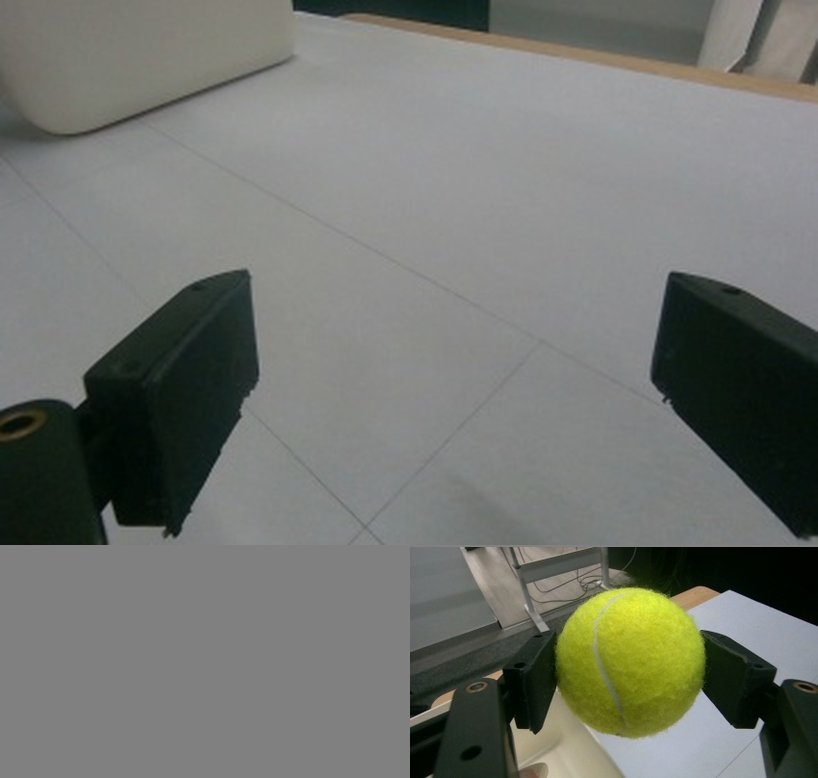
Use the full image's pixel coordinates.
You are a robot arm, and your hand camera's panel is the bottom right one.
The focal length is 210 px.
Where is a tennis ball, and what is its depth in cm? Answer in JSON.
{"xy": [628, 660], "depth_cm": 7.8}
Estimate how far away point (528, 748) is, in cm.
29.2
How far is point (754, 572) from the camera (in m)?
1.108
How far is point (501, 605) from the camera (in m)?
1.927
